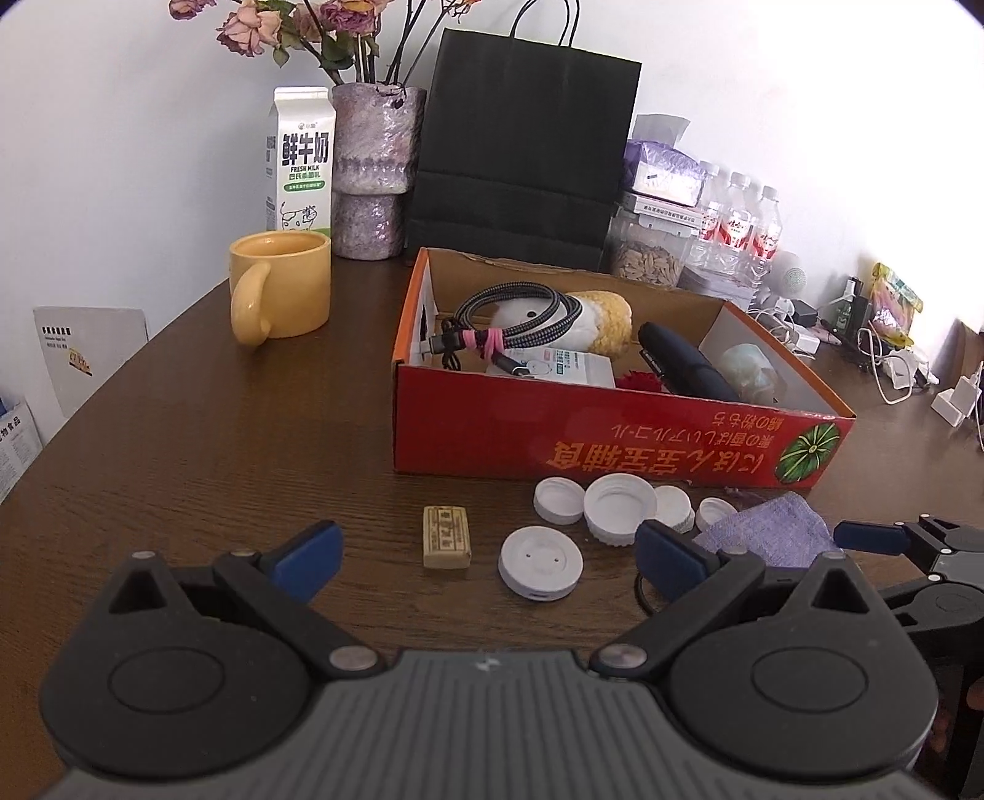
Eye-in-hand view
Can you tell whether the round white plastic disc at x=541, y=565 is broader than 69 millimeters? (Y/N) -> N
